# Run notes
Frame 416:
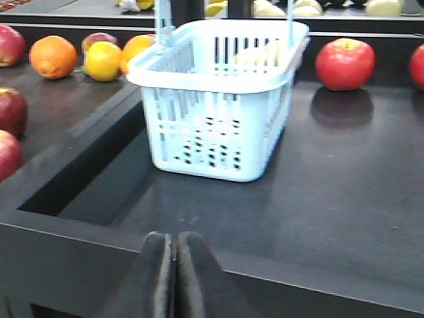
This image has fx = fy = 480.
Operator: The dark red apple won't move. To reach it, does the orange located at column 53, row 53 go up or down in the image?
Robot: down
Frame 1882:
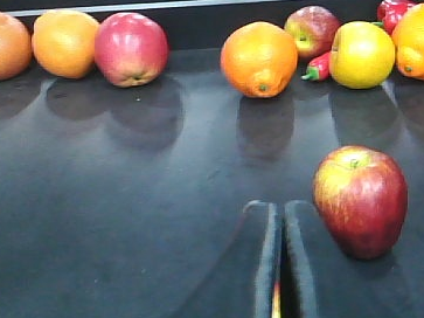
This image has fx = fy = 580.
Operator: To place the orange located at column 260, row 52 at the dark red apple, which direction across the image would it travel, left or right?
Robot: left
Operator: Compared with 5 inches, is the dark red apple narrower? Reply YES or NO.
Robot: YES
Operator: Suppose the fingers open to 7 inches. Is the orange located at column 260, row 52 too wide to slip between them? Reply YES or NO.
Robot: NO
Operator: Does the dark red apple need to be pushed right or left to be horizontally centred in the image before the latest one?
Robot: right
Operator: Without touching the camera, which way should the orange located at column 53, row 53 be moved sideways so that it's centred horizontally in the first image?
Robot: right
